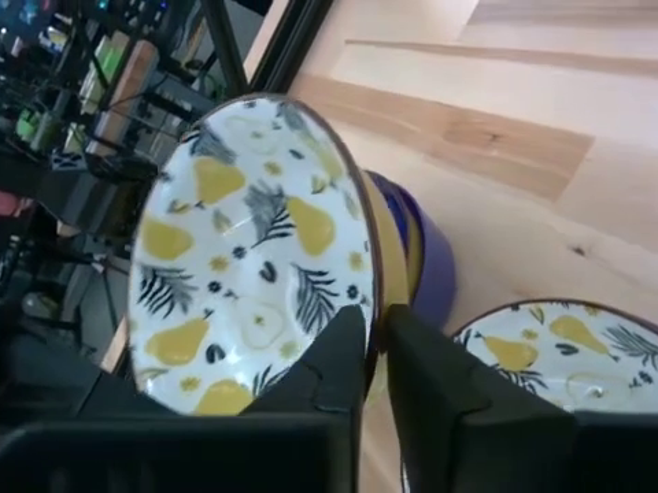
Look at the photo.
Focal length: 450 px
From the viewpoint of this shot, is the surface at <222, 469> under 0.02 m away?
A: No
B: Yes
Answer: A: No
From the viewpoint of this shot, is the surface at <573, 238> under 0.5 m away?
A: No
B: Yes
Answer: B: Yes
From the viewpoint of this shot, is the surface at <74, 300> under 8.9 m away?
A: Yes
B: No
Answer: A: Yes
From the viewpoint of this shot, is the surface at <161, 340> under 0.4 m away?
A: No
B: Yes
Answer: B: Yes
